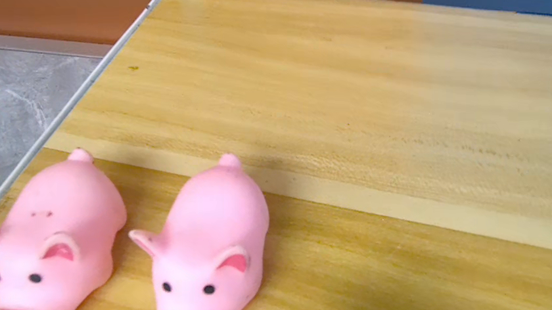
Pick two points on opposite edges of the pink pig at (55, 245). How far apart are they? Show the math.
True span ≈ 3.5 cm
Endpoints: (20, 193), (88, 293)
Span in pixels = √((88 − 20)² + (293 − 193)²) = 121 px
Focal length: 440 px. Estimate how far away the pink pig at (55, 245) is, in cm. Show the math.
Distance from the camera = focal length × true span ÷ span in pixels = 440 × 3.5 ÷ 121 = 12.7 cm
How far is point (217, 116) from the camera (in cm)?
18.5
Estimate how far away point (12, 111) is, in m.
0.44
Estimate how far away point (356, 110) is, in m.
0.18
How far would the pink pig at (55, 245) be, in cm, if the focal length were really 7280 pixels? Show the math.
Distance from the camera = focal length × true span ÷ span in pixels = 7280 × 3.5 ÷ 121 = 210.6 cm
